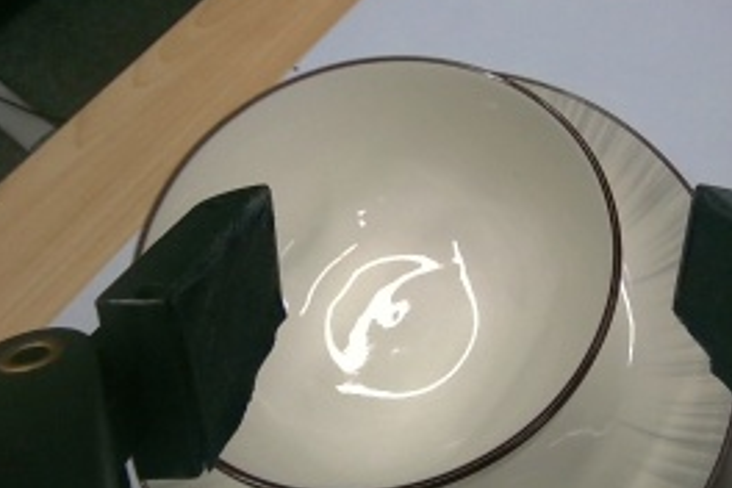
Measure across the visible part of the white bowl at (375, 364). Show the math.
True size ≈ 12.4 cm
Edge pixels: (331, 67), (460, 474)
Size in pixels = √((460 - 331)² + (474 - 67)²) = 427 px
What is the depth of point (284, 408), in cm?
19.4
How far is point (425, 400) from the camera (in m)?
0.192
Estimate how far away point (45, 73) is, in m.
1.324
